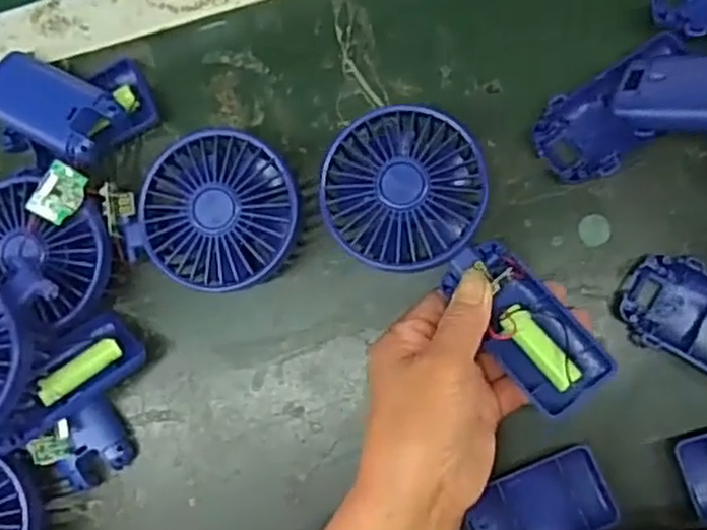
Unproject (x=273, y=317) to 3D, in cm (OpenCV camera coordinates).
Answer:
(-4.7, 3.1, 44.0)

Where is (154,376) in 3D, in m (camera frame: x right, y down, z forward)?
(-0.118, 0.066, 0.448)

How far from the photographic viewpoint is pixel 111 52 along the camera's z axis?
456mm

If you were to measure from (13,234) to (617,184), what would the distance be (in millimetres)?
334

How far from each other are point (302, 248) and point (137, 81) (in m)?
0.138

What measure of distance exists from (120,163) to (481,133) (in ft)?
0.710

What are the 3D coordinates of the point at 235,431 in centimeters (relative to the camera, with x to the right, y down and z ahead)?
(-6.9, 9.7, 44.0)

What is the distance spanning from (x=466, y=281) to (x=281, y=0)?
201 millimetres

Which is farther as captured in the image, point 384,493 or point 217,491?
point 217,491

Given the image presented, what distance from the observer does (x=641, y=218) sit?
1.359 ft

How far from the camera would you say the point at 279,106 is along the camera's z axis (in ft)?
1.458

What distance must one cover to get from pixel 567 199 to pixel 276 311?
0.177m

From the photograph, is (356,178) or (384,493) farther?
(356,178)

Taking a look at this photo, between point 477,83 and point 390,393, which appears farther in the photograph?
point 477,83

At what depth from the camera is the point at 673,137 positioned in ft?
1.348

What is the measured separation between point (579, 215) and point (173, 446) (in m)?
0.270

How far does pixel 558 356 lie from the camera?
0.378m

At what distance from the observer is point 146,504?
0.449 metres

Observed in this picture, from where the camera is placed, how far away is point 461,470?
0.355 metres

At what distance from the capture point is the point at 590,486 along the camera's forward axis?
0.402 metres

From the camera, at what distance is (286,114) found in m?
0.444
